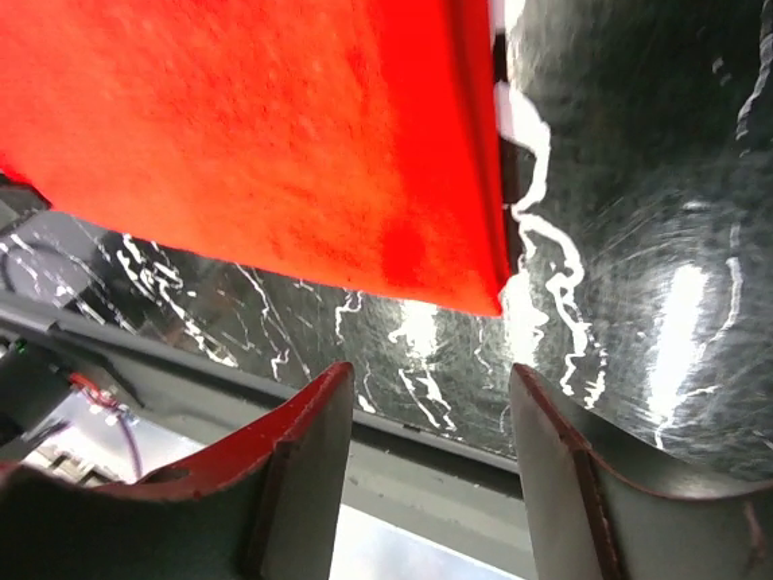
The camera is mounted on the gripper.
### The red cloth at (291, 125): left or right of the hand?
Left.

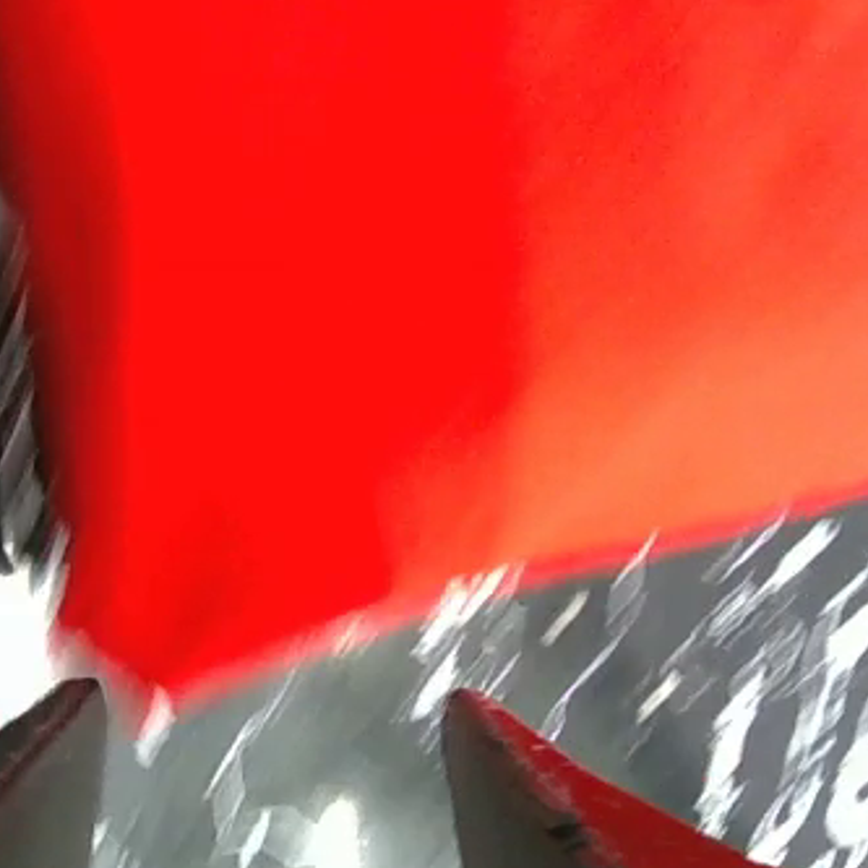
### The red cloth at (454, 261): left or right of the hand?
Right.

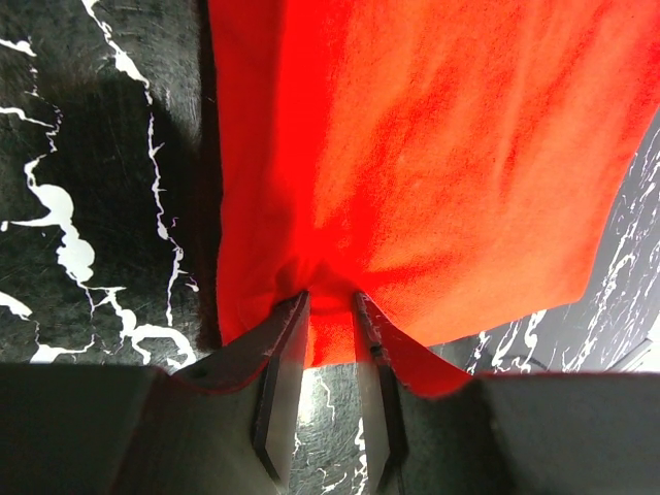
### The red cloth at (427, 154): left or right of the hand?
Right.

